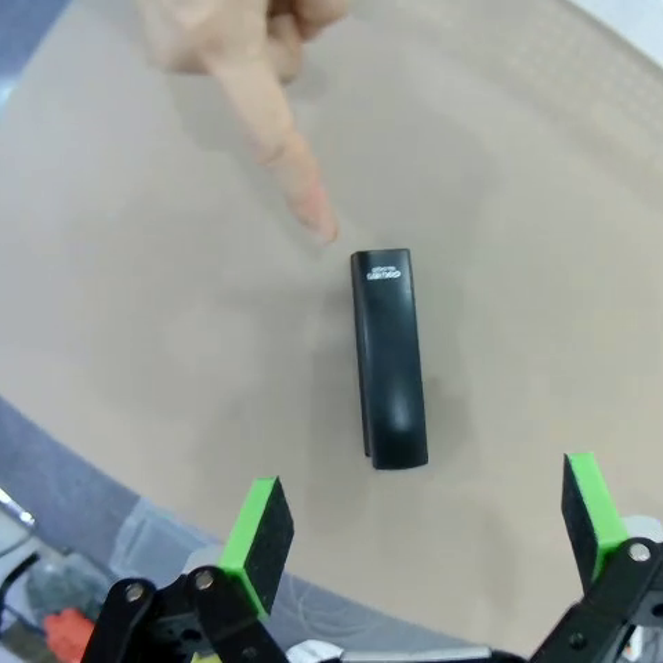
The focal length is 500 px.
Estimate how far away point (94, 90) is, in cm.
26.6
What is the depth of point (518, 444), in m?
0.303
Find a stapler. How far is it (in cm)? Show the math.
Pixel: (391, 361)
Opposite edges: (380, 251), (397, 470)
Apparent size = √((397 - 380)² + (470 - 251)²) = 220 px
Physical size ≈ 11.0 cm
Distance from the camera = focal length × physical size / apparent size = 500 × 11.0 / 220 = 25.0 cm
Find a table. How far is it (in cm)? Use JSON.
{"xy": [594, 275], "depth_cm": 29.7}
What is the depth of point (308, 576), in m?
0.302
